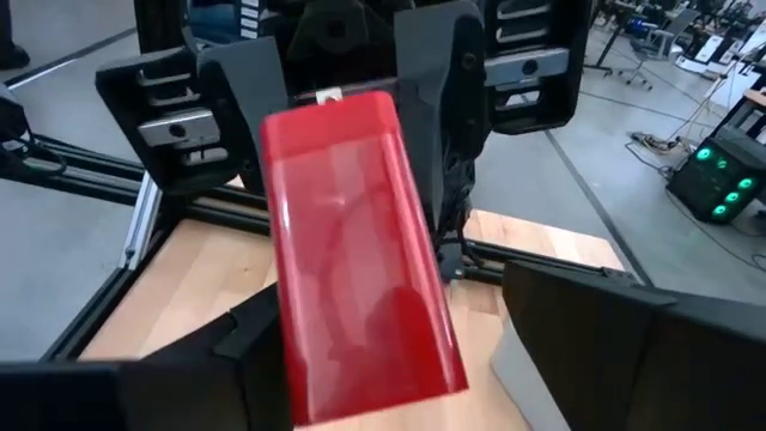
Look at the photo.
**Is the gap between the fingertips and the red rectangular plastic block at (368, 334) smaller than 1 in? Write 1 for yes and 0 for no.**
0

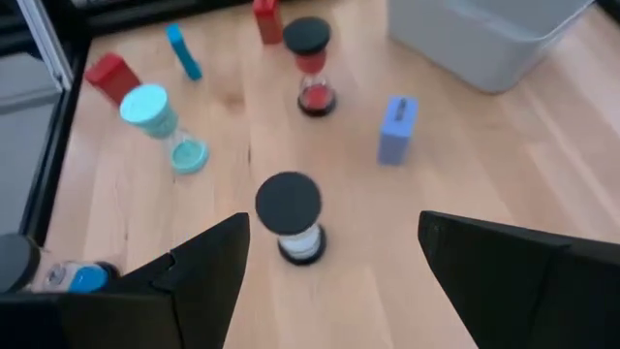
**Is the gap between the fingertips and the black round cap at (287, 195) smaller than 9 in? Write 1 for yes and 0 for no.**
1

